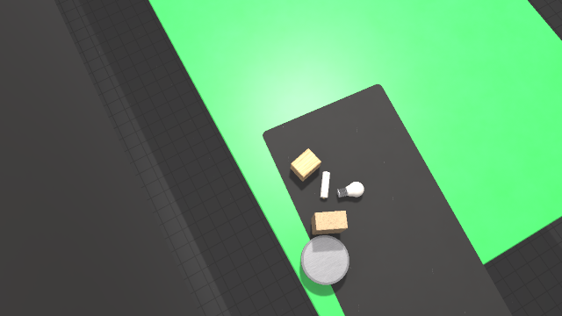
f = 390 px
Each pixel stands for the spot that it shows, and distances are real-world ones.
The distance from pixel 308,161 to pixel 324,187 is 0.059 meters.
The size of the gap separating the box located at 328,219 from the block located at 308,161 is 0.074 meters.
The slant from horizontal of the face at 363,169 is 0 deg.
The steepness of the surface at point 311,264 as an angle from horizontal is 0 deg.
